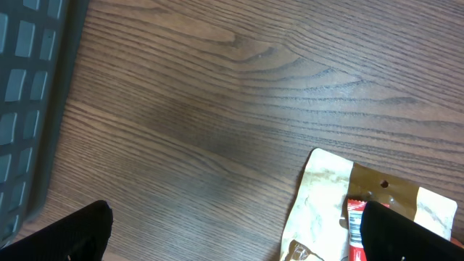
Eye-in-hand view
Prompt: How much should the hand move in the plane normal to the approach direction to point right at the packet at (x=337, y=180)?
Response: right: 10.7 cm, down: 8.0 cm

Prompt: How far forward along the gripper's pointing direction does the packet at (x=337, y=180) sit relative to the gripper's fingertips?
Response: 12.4 cm

